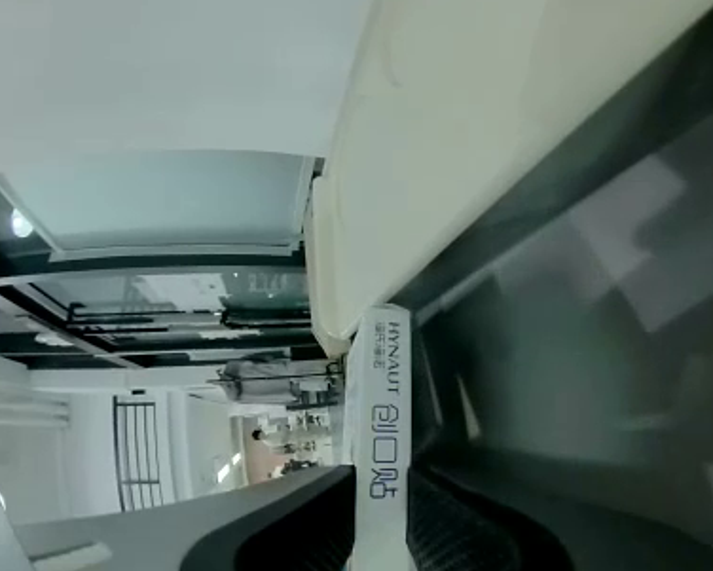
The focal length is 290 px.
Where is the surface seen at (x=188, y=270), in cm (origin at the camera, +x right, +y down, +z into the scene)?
(-78.5, -8.6, 128.1)

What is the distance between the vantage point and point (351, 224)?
6.40 inches

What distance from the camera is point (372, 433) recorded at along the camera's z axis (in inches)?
3.87

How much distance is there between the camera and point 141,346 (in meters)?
2.394

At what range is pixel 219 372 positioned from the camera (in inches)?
112.50

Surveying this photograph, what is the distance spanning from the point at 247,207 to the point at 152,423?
428.0 centimetres

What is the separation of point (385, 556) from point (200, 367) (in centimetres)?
387.3

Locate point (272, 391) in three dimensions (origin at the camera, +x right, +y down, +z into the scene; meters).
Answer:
(-0.870, 1.053, 2.751)

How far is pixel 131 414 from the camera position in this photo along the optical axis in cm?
352.8

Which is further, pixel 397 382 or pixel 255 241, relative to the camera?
pixel 255 241

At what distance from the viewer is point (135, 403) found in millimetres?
3610

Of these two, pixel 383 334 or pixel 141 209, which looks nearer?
pixel 383 334

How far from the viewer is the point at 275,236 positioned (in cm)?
131.2

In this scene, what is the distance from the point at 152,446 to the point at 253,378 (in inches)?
102.41

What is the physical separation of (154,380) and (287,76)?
392.0 centimetres

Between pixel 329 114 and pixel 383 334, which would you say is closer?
pixel 383 334

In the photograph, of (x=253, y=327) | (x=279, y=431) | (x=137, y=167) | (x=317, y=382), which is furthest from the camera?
(x=279, y=431)

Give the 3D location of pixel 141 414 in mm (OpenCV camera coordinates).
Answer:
(-3283, 1807, 3574)

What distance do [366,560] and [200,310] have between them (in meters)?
2.093

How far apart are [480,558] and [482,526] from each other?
0.010 m

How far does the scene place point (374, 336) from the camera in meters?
0.112

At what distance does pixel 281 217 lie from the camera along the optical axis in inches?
47.33

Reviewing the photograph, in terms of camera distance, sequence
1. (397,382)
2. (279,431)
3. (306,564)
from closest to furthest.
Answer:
(306,564) → (397,382) → (279,431)
